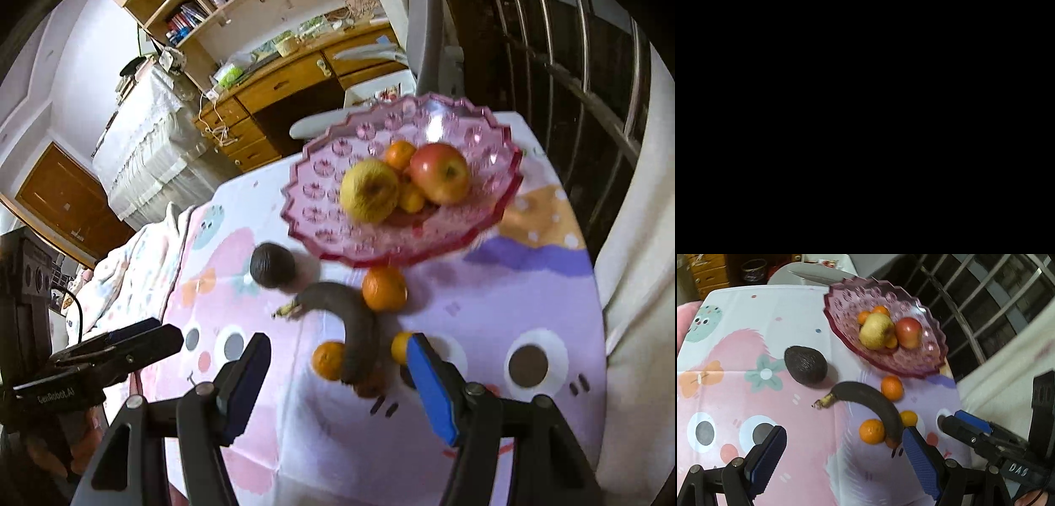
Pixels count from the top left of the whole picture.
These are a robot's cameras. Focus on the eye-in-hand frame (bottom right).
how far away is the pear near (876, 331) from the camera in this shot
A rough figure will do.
11 in
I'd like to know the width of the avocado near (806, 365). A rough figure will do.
3 in
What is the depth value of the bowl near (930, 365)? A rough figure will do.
11 in
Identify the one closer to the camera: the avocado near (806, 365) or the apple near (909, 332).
the avocado
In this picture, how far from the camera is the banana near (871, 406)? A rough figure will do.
10 in
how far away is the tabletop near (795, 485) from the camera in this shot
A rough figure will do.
8 in
